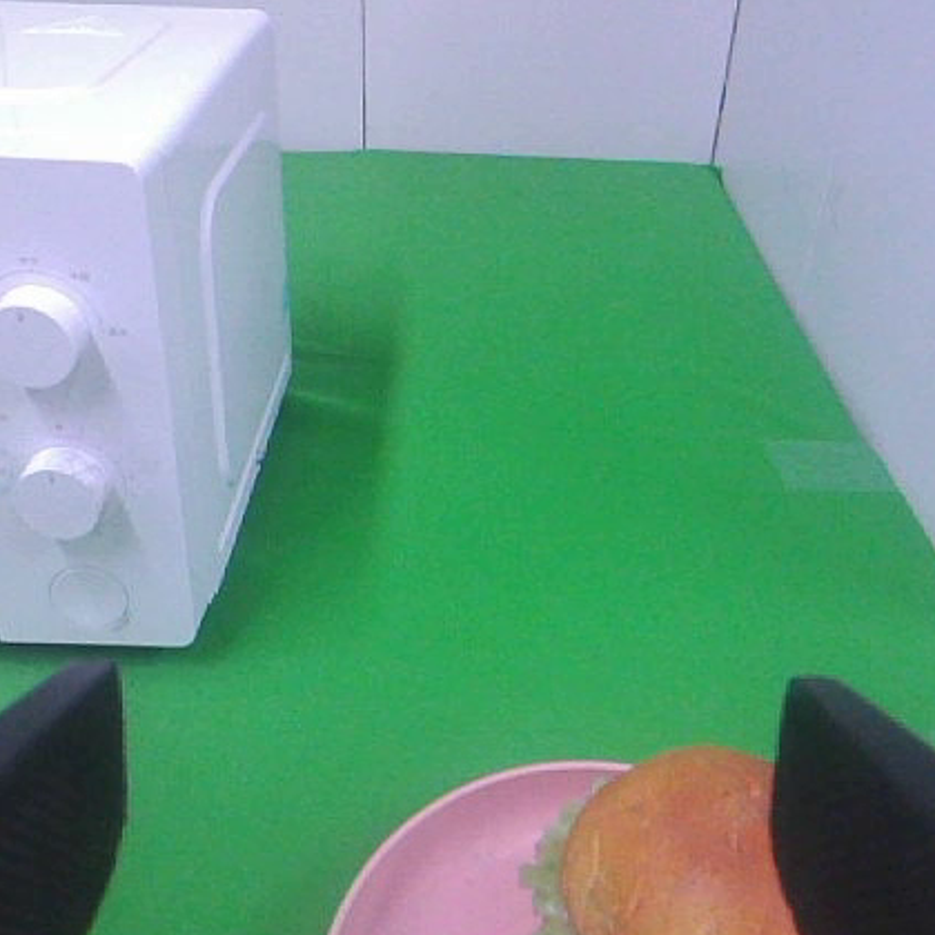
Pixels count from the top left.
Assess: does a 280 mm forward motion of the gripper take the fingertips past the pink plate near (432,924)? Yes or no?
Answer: Yes.
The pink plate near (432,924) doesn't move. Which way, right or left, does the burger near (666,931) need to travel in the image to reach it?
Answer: Left.
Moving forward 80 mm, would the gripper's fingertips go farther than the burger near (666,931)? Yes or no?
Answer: No.
